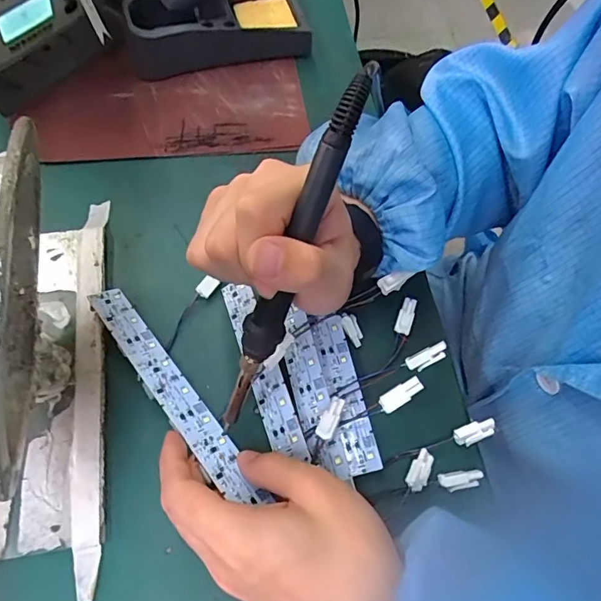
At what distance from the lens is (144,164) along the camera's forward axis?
40.5cm

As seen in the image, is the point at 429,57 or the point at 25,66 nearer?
the point at 25,66

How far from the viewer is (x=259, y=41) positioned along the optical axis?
442 millimetres

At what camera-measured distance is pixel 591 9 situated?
32.4 cm

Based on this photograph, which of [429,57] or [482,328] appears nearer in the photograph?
[482,328]

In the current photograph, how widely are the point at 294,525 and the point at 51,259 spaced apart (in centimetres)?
26.2

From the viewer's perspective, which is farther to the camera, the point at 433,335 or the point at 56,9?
the point at 56,9

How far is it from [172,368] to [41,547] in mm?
122

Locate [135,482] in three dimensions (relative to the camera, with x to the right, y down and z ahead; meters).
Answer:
(-0.102, 0.112, 0.295)

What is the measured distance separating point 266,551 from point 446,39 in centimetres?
189.7

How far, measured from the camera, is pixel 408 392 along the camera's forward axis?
285mm

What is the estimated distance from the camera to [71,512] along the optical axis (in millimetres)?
282

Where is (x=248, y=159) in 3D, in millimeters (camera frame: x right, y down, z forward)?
(-45, -123, 417)

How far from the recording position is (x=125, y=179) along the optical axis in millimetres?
398

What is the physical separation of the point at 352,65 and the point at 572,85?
22.2 cm

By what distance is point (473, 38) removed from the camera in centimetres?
170.4

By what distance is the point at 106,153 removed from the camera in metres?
0.41

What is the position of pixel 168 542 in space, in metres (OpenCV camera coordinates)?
(-0.077, 0.142, 0.281)

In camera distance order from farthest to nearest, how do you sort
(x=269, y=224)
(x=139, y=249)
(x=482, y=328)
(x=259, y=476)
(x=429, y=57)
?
(x=429, y=57), (x=482, y=328), (x=139, y=249), (x=259, y=476), (x=269, y=224)

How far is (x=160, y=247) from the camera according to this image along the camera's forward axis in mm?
373

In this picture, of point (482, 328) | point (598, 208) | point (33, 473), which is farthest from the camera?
point (482, 328)

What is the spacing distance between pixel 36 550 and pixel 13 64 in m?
0.41

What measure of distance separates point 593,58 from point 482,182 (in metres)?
0.10
